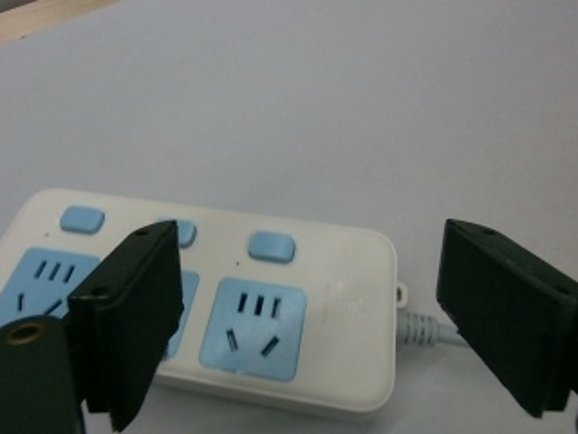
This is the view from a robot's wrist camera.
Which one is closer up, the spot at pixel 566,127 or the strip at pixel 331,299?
the strip at pixel 331,299
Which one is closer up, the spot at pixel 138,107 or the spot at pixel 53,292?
the spot at pixel 53,292
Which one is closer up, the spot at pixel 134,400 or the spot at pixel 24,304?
the spot at pixel 134,400
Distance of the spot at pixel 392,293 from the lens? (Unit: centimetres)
15.2 centimeters
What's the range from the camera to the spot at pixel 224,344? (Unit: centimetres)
13.9 centimeters
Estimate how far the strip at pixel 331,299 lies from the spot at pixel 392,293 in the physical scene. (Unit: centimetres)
2.4 centimeters
